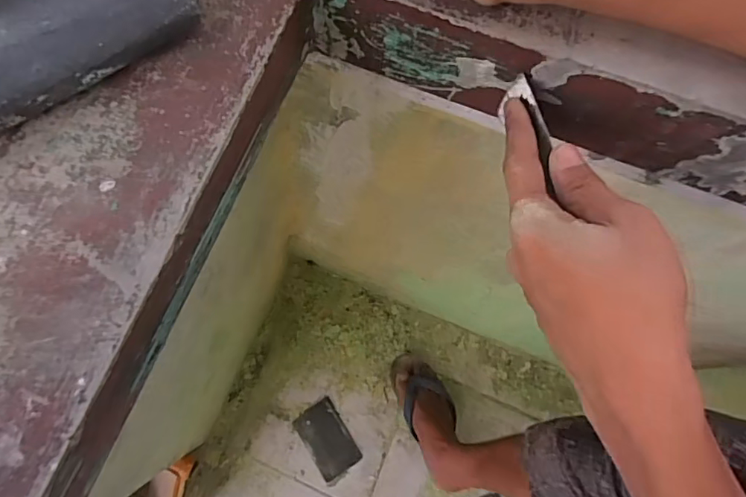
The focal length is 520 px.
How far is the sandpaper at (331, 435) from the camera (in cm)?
106.9
